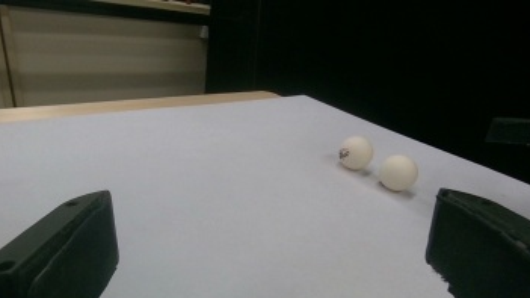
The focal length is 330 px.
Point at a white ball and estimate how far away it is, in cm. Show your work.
Location: (357, 152)
Opposite edges: (340, 152), (372, 152)
Apparent span = 372 - 340 = 32 px
Physical span ≈ 3.6 cm
Depth = focal length * physical span / apparent span = 330 * 3.6 / 32 = 37.1 cm
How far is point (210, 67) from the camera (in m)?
1.444
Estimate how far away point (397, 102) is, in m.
0.904
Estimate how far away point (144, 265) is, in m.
0.214
